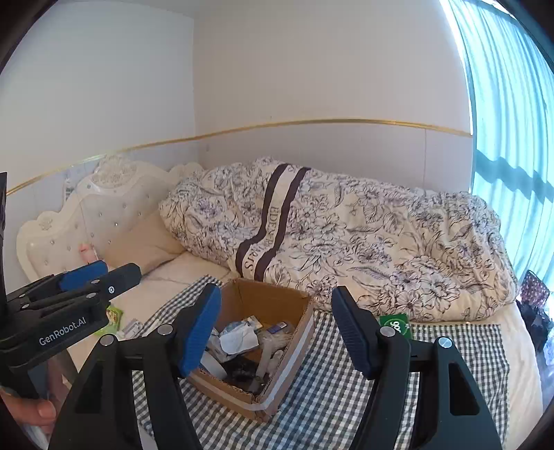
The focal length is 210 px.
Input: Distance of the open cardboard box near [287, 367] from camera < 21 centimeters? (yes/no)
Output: No.
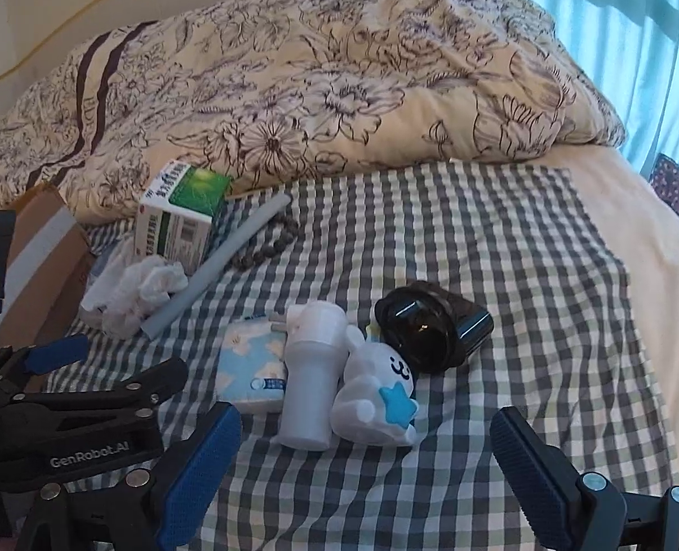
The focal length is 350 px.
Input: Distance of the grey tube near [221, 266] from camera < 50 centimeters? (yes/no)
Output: Yes.
